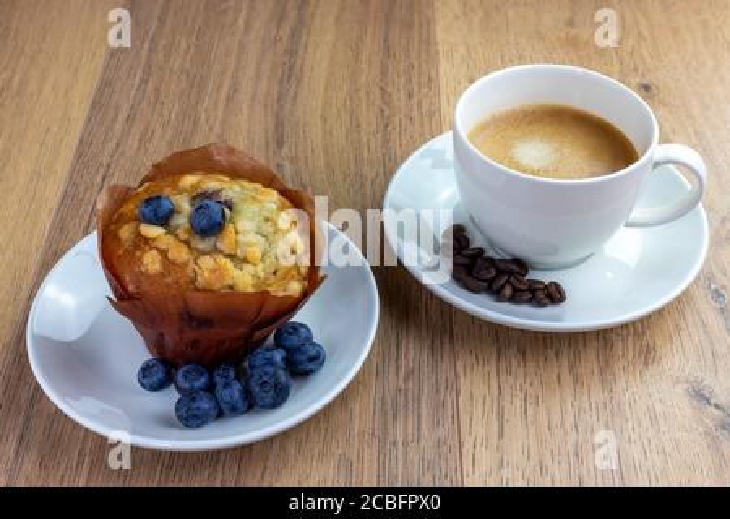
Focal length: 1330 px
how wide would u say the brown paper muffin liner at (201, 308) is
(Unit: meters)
0.091 m.

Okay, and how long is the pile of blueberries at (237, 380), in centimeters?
7.6 cm.

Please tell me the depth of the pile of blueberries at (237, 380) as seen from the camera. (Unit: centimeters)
55.3 cm.

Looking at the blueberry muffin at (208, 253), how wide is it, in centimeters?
9.1 cm.

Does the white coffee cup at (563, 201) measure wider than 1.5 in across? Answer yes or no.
Yes.

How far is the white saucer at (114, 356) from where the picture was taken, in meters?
0.580 m.

